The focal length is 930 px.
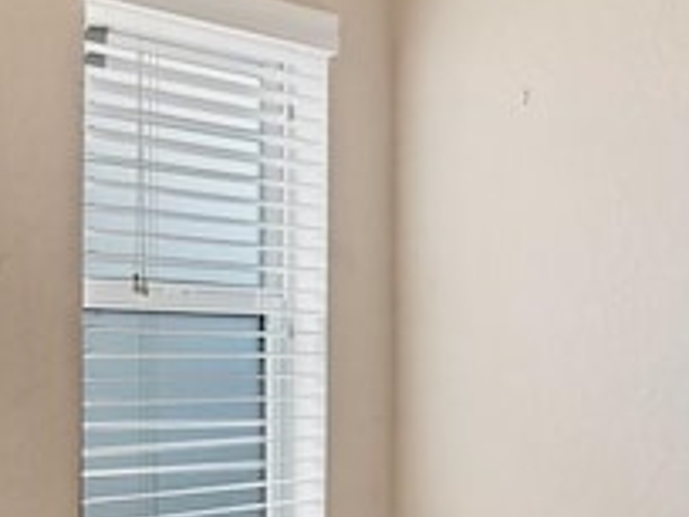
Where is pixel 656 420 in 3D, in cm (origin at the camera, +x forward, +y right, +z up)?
(152, 48, -26)

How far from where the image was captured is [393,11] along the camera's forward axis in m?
2.02

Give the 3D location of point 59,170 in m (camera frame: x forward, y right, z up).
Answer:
(1.52, -0.48, 0.14)

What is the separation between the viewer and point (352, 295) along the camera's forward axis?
6.29 ft

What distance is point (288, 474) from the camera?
186cm

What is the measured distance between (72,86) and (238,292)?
51 centimetres

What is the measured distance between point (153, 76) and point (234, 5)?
201mm

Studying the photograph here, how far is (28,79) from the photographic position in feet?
4.91

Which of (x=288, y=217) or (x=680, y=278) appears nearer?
(x=680, y=278)

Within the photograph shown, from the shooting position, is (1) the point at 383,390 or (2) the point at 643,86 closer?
(2) the point at 643,86

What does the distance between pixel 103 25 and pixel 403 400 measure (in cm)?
94

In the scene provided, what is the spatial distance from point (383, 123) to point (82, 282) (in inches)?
29.5

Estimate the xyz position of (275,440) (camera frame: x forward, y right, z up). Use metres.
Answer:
(1.87, -0.15, -0.37)

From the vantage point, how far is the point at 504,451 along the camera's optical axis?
68.1 inches

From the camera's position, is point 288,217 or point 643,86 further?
point 288,217

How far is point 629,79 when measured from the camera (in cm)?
160

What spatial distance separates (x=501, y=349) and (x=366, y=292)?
1.06 ft

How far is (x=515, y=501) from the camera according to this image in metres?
1.70

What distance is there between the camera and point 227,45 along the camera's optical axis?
1.80 meters

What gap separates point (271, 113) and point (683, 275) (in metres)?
0.83

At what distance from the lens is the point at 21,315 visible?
1.46 meters
